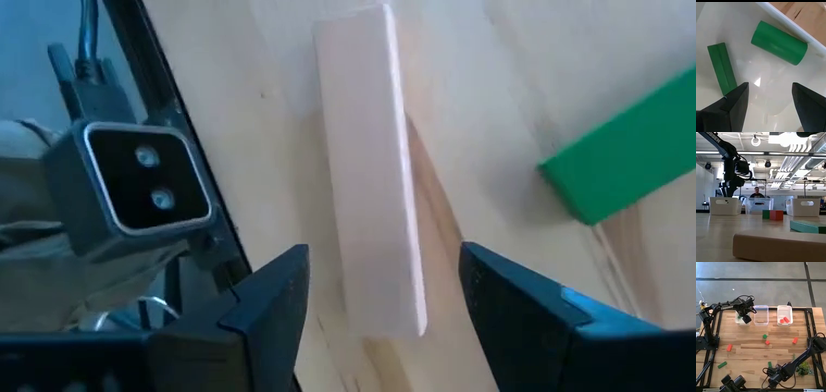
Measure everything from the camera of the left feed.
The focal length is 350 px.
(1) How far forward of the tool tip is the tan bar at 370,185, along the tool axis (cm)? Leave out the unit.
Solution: 3.1
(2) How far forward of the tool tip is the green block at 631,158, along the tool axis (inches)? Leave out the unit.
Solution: 0.3
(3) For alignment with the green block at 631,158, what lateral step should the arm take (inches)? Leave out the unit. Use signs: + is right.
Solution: +2.9
